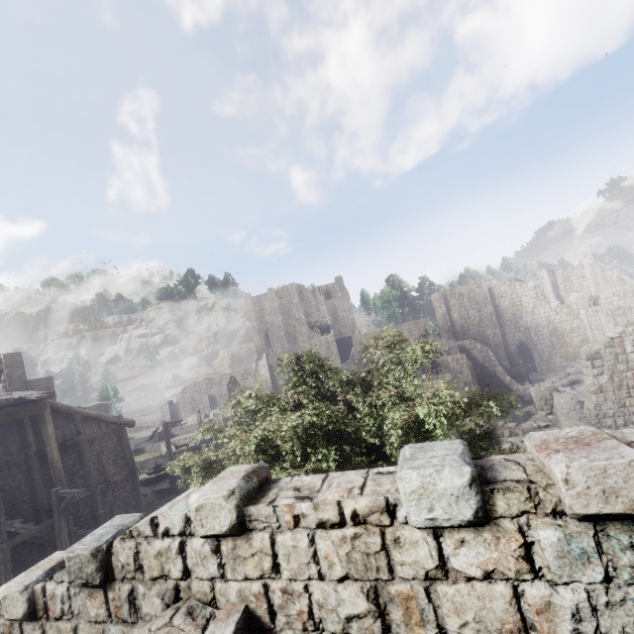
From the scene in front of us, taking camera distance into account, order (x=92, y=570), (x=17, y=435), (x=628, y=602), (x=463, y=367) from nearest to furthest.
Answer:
(x=628, y=602) → (x=92, y=570) → (x=17, y=435) → (x=463, y=367)

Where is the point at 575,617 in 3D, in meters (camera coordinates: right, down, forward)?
(1.92, 2.23, 2.36)

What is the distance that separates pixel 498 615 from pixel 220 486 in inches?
107

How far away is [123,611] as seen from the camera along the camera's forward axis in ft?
12.4

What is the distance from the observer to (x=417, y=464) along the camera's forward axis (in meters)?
2.85

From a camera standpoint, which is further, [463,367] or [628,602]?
[463,367]

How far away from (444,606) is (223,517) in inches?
85.0

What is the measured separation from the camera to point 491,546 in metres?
2.54

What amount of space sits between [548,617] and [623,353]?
2181 cm

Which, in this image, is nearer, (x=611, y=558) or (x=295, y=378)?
(x=611, y=558)

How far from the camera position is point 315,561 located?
3.03m

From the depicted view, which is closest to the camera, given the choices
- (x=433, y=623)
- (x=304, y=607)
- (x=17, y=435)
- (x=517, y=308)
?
(x=433, y=623)

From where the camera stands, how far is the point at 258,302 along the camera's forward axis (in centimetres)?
6397

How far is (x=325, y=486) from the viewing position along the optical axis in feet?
10.8

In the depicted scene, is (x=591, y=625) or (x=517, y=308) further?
(x=517, y=308)

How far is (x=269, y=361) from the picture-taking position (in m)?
58.9

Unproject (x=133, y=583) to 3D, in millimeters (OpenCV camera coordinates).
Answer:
(-2174, 3158, 3750)

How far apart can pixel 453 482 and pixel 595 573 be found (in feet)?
3.62

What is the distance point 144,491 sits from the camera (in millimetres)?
24688

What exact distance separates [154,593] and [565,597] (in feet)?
13.4

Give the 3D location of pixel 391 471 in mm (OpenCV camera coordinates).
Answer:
(779, 1605, 3303)

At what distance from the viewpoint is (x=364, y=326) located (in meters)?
46.0

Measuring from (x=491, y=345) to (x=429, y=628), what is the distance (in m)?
40.1
